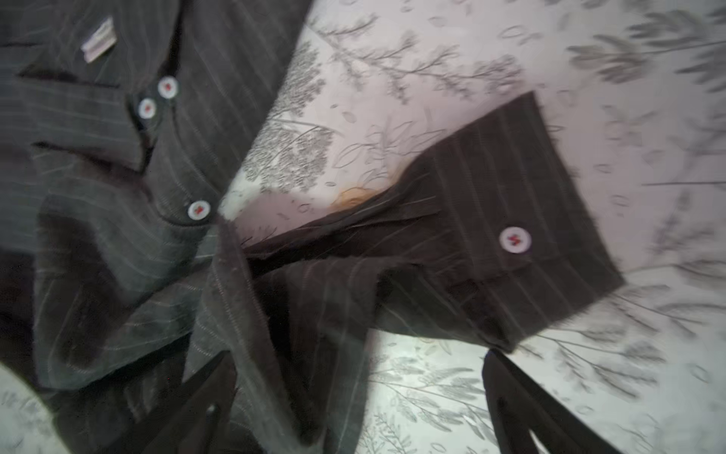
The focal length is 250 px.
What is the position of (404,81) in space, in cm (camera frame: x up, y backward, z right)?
(7.0, -13.7, 2.4)

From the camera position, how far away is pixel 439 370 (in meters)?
0.140

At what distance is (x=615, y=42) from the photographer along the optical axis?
112mm

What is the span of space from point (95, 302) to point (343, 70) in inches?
8.33

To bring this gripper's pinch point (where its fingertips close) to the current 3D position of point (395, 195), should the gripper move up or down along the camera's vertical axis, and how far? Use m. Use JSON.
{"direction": "up", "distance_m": 0.063}

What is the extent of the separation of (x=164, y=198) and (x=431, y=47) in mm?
178

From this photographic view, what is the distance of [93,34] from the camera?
7.08 inches

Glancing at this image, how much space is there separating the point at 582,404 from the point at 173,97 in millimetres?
275

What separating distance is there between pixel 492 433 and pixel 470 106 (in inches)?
6.32

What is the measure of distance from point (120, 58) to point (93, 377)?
0.632 ft

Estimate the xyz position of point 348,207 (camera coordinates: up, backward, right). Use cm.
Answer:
(0.8, -14.9, -0.6)

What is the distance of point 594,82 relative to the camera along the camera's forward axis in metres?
0.115

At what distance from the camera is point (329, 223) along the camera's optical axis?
14.6 cm

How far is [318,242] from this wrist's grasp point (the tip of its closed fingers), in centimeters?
7.2

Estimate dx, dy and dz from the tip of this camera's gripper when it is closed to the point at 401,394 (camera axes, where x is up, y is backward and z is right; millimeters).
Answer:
(-43, -52, 26)

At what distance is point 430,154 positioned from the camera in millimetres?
127

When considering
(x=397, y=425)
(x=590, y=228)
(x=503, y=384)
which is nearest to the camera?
(x=503, y=384)

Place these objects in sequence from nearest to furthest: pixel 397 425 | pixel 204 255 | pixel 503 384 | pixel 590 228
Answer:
1. pixel 503 384
2. pixel 590 228
3. pixel 397 425
4. pixel 204 255

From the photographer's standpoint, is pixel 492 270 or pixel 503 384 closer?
pixel 503 384

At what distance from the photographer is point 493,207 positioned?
122 millimetres

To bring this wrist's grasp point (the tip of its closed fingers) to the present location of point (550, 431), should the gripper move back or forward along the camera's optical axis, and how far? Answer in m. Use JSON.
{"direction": "back", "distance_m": 0.032}

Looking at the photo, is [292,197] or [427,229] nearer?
[427,229]

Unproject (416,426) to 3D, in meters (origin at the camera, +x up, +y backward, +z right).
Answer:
(-0.110, -0.146, 0.033)

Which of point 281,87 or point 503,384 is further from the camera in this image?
point 281,87

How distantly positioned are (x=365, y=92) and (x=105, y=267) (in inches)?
8.14

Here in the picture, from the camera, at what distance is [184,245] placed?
16.9cm

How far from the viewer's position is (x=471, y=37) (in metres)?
0.127
